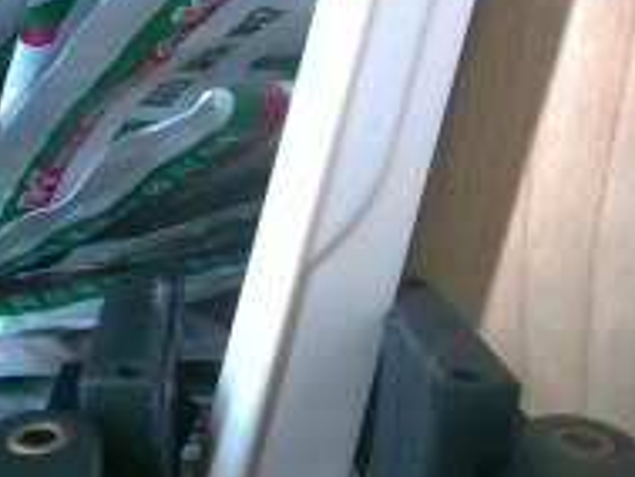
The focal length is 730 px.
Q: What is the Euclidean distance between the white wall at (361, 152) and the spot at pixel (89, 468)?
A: ~4.8 centimetres.
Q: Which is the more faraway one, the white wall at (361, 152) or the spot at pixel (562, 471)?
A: The white wall at (361, 152).
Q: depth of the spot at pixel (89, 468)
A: ~6.4 centimetres.
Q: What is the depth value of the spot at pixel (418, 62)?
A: ~9.2 centimetres.
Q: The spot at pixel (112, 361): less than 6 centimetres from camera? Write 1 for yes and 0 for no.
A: 0
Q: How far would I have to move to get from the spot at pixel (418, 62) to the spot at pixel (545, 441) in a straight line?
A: ~4.6 centimetres.
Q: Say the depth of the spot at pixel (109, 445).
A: ~7.3 centimetres.
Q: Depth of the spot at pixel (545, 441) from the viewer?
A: ~7.3 centimetres.
